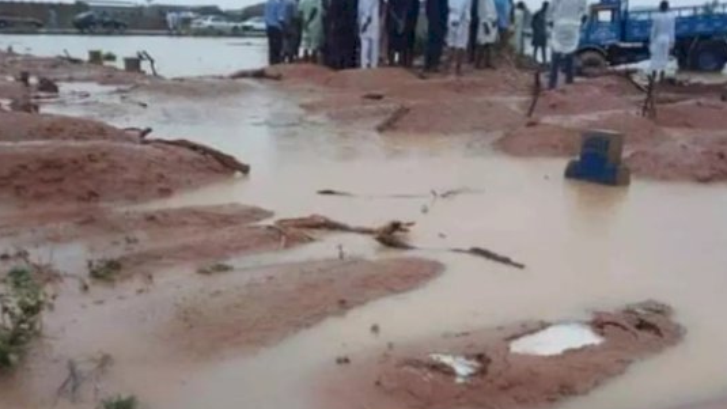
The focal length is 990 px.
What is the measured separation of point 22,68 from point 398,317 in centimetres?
1559

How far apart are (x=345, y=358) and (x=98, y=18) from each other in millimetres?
39697

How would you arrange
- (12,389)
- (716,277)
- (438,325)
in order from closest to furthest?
1. (12,389)
2. (438,325)
3. (716,277)

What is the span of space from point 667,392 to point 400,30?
12723 millimetres

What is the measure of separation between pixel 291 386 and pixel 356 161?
5.32 meters

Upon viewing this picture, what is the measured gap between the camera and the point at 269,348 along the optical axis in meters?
4.03

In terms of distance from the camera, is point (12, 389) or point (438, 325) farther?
point (438, 325)

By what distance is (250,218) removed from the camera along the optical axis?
6245mm

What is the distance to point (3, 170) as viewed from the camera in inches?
263

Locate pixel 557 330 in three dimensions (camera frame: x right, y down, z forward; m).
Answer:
(0.86, 0.56, 4.33)

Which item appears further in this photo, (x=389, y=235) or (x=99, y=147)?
(x=99, y=147)

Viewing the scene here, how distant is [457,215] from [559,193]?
1293 millimetres

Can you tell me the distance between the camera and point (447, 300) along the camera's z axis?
4686 mm

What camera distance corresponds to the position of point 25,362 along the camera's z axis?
3.76m

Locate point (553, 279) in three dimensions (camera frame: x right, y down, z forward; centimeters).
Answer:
(99, 39, 510)

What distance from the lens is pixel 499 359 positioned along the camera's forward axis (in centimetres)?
387

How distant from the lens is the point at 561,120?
11.3 metres

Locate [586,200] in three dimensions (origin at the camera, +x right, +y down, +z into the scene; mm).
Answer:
(1650, -30, 7243)

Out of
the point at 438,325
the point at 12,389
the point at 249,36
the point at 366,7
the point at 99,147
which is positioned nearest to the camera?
the point at 12,389

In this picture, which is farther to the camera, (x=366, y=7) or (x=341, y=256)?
(x=366, y=7)

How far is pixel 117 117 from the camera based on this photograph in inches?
453

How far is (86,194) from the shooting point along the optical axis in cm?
661

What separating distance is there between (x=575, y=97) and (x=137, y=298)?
9439 millimetres
